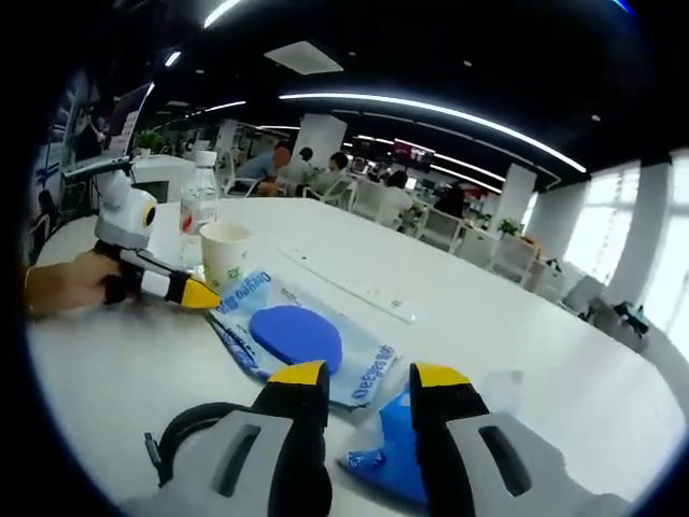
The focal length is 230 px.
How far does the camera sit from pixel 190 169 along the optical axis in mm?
1461

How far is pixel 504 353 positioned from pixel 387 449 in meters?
0.32

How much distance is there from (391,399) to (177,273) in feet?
0.86

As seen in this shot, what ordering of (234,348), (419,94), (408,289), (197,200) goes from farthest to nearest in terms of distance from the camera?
(419,94)
(408,289)
(197,200)
(234,348)

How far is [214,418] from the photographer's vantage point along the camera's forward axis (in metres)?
0.11

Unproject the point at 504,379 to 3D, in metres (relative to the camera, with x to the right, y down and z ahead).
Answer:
(0.104, 0.088, 0.130)

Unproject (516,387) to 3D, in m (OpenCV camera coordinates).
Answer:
(0.113, 0.094, 0.124)

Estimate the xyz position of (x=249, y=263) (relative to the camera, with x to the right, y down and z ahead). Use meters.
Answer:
(-0.201, 0.004, 0.361)

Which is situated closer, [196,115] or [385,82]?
[385,82]

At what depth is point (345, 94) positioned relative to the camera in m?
3.76

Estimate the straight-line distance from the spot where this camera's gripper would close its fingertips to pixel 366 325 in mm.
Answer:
184

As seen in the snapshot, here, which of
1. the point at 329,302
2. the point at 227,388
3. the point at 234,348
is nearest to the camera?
the point at 227,388

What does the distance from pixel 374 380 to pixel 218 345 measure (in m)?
0.16

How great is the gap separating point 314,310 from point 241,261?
11.2 centimetres

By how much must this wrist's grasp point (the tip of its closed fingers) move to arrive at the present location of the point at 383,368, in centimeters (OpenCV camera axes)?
(0.7, 5.2, 8.2)

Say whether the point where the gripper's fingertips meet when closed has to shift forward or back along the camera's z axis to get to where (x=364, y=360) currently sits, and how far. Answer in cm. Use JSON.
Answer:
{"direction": "forward", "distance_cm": 9.4}

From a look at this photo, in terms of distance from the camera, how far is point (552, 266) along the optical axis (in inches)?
102.09

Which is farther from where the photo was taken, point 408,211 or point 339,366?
point 408,211

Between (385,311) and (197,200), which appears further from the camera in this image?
(385,311)

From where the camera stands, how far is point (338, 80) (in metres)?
3.45

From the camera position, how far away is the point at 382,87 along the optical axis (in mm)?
3442

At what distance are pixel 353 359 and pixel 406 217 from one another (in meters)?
3.01

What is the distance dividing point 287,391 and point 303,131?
5291 millimetres

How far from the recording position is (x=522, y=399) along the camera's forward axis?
0.729 feet

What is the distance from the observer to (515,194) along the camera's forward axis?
4.65 metres

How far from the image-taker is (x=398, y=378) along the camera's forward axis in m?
0.23

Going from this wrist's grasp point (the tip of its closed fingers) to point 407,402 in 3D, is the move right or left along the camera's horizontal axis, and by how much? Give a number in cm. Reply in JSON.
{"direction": "right", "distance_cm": 1.9}
